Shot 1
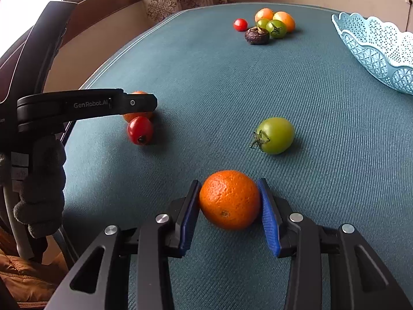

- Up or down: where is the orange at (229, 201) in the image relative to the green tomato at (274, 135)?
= down
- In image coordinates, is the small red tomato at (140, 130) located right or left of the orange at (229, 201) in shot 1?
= left
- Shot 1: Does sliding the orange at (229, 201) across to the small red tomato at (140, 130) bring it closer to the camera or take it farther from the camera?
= farther
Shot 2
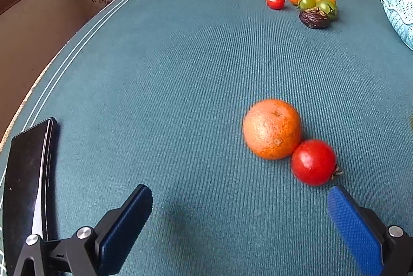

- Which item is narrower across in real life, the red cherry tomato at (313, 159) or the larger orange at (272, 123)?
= red cherry tomato
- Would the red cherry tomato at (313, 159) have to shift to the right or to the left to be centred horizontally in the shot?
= left
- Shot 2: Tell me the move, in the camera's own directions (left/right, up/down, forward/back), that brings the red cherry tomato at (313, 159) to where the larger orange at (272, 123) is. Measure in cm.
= 2.4 to the left; 2.1 up; 0.7 forward
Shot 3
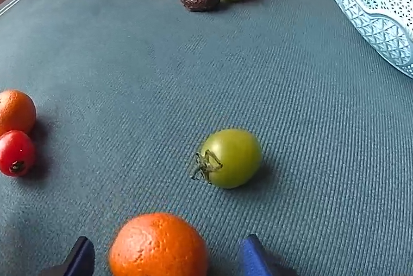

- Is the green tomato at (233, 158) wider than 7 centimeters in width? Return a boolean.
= False
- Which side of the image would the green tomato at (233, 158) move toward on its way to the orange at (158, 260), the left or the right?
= left
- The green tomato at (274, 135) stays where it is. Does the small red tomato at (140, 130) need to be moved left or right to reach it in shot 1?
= right
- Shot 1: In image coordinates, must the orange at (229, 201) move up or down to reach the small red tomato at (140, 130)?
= up
